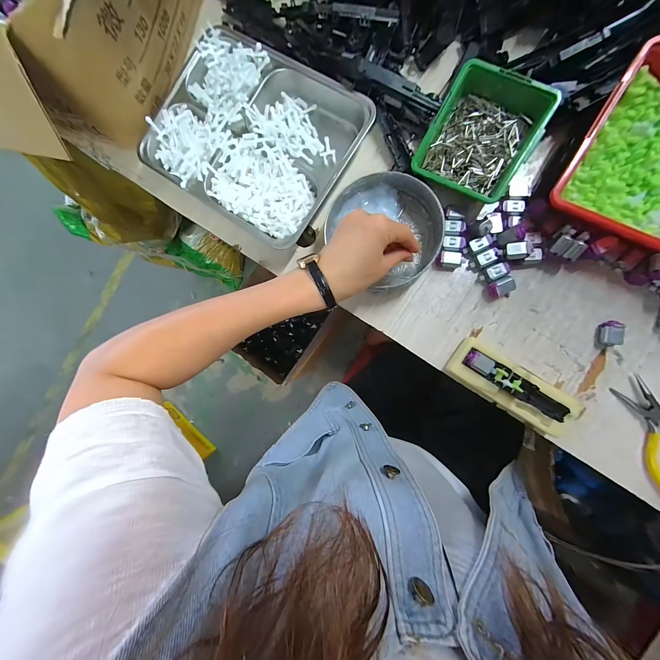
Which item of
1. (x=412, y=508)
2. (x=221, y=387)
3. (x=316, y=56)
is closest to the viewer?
(x=412, y=508)

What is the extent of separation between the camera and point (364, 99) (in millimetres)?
344

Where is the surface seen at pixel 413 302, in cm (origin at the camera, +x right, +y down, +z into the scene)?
(11.0, -3.6, 36.4)

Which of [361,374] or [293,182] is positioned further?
[361,374]

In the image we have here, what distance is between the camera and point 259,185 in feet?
1.226

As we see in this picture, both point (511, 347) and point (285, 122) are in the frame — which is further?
point (285, 122)

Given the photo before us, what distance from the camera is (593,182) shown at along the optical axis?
0.300 meters

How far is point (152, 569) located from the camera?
0.146 metres

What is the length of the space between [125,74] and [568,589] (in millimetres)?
747

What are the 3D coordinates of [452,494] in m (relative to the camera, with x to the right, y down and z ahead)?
(0.146, 0.196, 0.331)

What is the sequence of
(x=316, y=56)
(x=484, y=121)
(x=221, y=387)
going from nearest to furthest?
(x=484, y=121) → (x=316, y=56) → (x=221, y=387)

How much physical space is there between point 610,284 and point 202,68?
0.616 m

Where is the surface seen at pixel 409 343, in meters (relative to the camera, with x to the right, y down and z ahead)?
(0.103, 0.018, 0.360)

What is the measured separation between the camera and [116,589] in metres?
0.130

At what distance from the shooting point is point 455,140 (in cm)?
33.5

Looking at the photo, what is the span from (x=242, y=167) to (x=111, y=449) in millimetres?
357

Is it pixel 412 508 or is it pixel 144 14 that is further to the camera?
pixel 144 14

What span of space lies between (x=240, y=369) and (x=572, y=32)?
3.887 ft

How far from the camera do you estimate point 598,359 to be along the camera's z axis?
1.078 feet

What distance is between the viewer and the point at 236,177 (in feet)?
1.249

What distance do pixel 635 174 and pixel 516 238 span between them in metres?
0.135

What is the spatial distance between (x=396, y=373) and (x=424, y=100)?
0.425m

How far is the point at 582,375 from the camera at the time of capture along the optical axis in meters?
0.329
